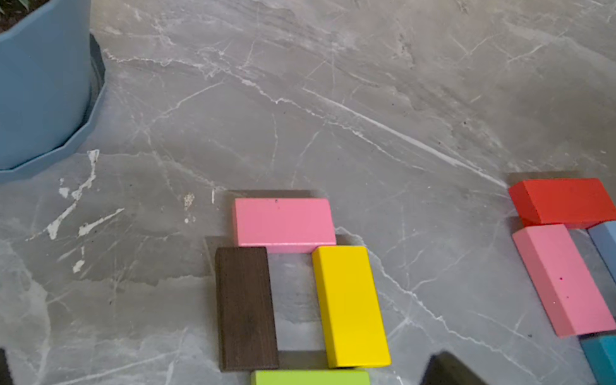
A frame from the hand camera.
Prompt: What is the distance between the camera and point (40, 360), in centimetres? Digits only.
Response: 20.6

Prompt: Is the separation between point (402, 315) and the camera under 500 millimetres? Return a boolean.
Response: true

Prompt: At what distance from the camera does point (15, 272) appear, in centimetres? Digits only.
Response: 21.5

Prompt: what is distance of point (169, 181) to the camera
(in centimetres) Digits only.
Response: 26.6

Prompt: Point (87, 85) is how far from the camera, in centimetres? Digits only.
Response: 23.2

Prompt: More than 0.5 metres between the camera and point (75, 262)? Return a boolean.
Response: false

